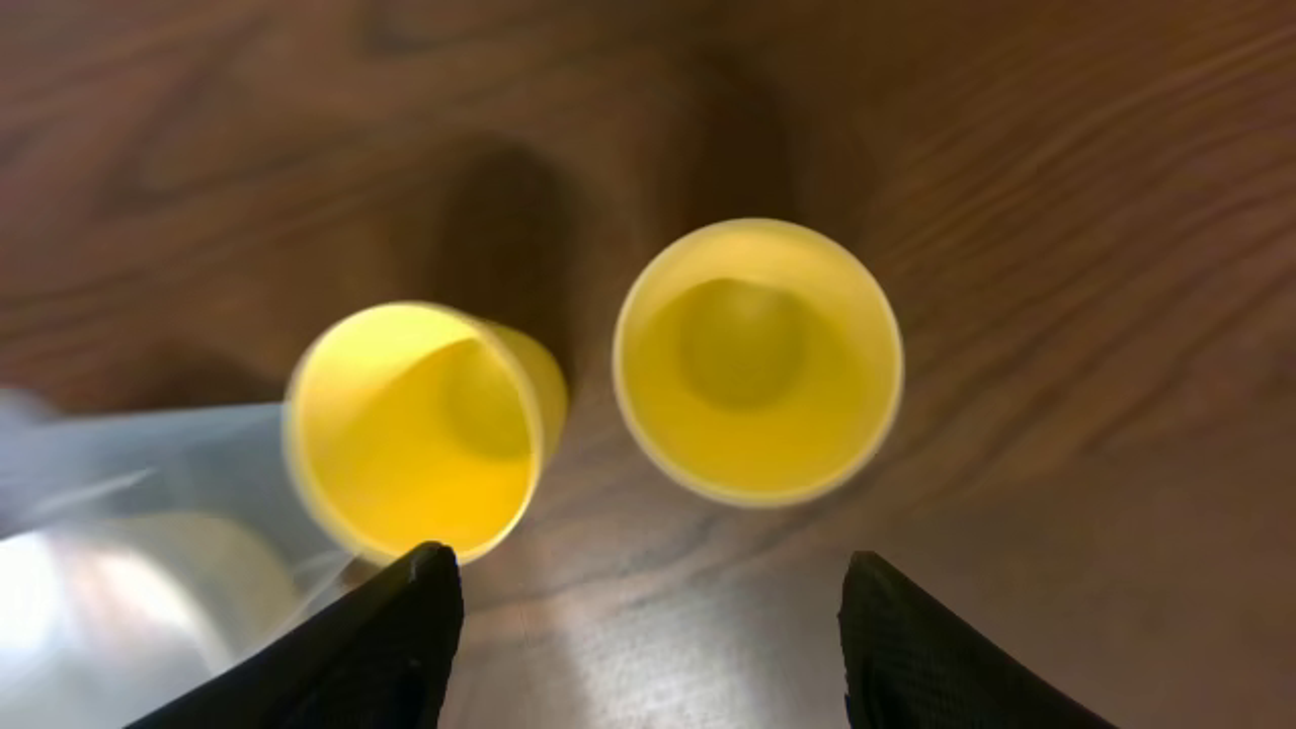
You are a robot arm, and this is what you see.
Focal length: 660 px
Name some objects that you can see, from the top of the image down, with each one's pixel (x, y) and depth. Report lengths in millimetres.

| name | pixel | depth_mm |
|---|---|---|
| yellow cup | [408, 424] | 245 |
| clear plastic container | [144, 557] | 216 |

